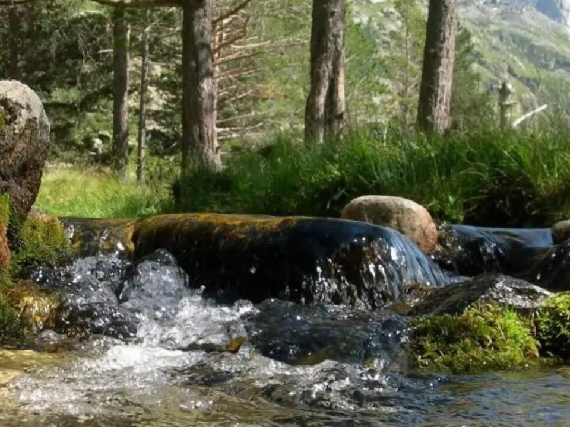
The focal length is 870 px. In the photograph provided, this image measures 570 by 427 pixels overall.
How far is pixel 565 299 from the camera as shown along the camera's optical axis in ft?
13.8

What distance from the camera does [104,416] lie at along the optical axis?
2.72m

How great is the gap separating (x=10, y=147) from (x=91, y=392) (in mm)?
2677

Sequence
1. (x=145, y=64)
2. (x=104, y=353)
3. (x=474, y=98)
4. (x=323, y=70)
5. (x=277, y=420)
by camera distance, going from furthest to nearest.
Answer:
(x=474, y=98), (x=145, y=64), (x=323, y=70), (x=104, y=353), (x=277, y=420)

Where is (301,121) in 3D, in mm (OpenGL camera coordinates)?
(434, 2443, -23184)

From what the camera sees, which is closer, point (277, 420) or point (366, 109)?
point (277, 420)

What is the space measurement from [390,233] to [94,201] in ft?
16.7

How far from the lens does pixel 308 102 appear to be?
11.3 metres

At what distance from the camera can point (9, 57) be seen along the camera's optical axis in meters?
13.2

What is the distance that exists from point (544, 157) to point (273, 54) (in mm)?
12244

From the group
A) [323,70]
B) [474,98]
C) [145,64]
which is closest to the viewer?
[323,70]

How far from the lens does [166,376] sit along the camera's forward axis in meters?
3.39

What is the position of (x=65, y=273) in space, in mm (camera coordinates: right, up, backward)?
(-1300, -352, -5118)

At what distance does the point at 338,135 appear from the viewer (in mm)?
10091

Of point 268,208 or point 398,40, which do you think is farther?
point 398,40

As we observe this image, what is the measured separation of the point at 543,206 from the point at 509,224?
34 centimetres

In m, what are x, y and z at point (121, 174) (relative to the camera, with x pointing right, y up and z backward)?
(-2.19, 0.52, -11.59)

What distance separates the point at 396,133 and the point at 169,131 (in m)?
15.0

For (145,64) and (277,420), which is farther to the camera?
(145,64)

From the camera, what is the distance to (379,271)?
204 inches

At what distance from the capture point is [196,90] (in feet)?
34.1

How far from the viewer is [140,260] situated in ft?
18.1

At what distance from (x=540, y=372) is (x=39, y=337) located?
2276 mm
